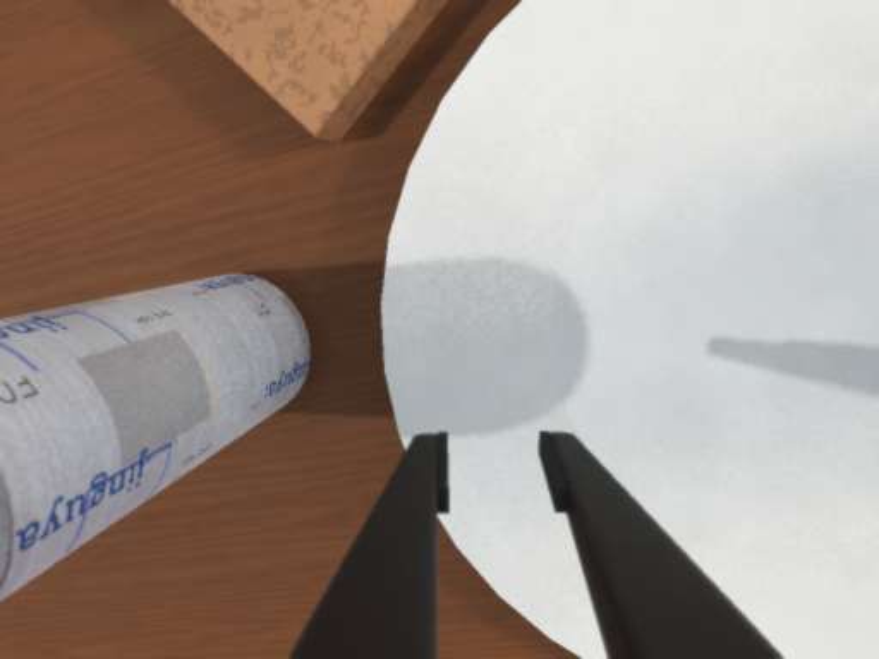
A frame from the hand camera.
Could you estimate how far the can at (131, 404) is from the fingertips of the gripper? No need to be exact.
roughly 8 cm
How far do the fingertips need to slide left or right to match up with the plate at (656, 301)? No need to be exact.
right by 6 cm
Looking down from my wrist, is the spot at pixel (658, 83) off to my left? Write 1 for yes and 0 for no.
0
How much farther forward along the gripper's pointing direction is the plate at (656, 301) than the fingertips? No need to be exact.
roughly 8 cm
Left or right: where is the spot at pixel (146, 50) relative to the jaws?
left
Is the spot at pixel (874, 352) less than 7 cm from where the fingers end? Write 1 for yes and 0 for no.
0
